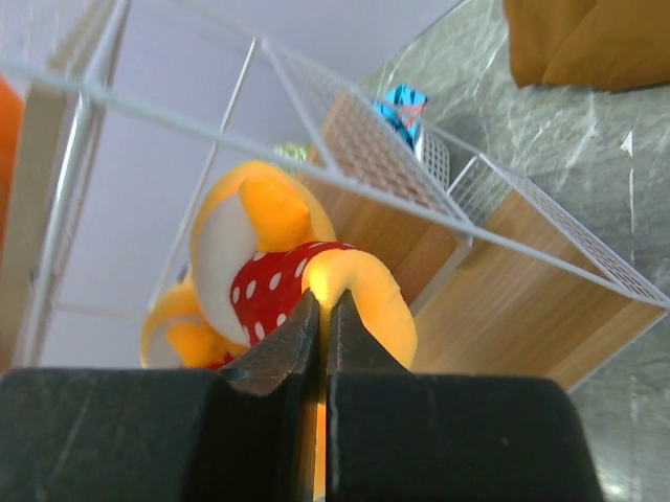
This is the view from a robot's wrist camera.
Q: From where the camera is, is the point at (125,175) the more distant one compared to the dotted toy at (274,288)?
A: Yes.
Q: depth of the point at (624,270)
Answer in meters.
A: Approx. 0.343 m.
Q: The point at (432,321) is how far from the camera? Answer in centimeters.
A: Approx. 50.9 cm.
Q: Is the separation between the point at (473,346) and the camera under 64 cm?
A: Yes.
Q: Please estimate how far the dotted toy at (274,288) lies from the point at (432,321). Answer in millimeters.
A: Approx. 376 mm.
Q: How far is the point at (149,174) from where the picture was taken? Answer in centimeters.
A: Approx. 65.2 cm.
